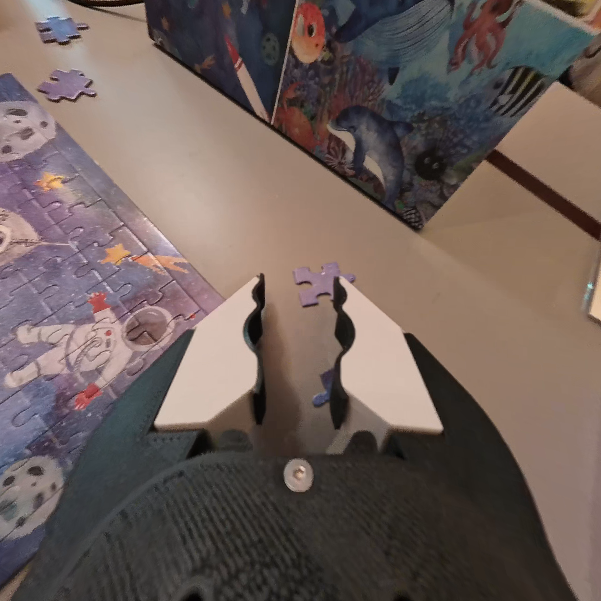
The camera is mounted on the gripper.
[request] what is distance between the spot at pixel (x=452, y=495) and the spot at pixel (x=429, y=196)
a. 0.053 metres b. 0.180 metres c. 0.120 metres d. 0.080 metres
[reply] b
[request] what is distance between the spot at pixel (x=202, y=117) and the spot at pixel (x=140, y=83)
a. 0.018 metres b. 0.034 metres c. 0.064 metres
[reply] c
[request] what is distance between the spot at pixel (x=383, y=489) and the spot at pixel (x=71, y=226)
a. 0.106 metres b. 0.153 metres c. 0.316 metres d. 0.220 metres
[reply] d
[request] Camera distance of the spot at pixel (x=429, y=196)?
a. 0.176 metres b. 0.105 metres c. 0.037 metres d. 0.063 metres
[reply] a
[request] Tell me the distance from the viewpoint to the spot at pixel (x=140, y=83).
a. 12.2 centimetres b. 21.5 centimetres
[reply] b
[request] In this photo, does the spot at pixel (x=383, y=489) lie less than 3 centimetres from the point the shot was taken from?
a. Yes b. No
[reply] b
